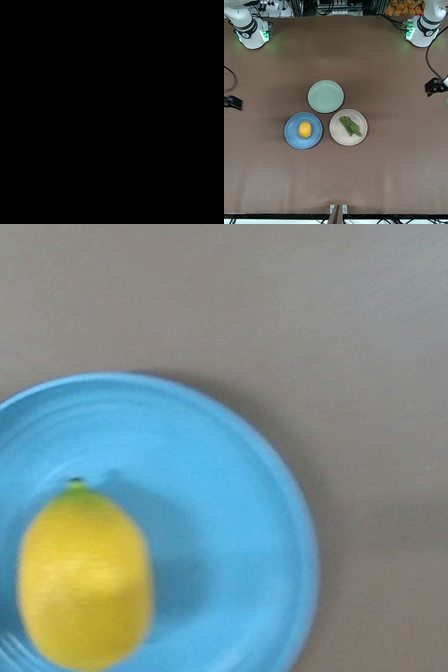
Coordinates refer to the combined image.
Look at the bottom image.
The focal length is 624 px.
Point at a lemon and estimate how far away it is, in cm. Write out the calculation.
Position in the image: (84, 578)
Edge pixels: (18, 578), (152, 578)
Apparent size = 152 - 18 = 134 px
Actual size ≈ 6.0 cm
Distance = focal length × actual size / apparent size = 624 × 6.0 / 134 = 27.9 cm
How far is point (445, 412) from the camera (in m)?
0.31
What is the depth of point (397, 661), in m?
0.33
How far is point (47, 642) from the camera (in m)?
0.28
